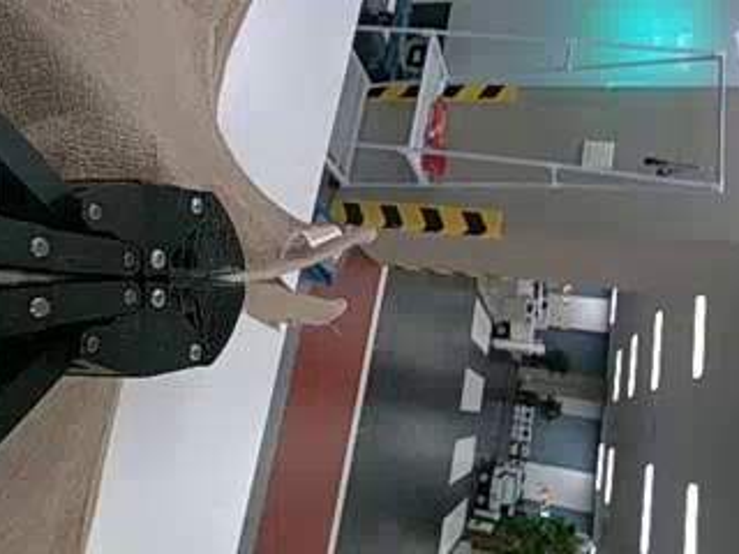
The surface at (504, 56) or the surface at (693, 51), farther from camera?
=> The surface at (504, 56).
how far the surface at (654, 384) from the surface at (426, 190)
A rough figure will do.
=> 7.0 m.
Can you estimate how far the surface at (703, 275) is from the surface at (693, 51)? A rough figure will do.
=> 0.9 m.
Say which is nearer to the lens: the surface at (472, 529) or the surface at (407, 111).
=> The surface at (407, 111).
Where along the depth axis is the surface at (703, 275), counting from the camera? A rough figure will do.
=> 2.1 m.
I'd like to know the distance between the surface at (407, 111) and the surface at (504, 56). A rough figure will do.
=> 0.5 m.
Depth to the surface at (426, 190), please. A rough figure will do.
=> 2.2 m.
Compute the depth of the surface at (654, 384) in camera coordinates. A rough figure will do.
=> 7.4 m.
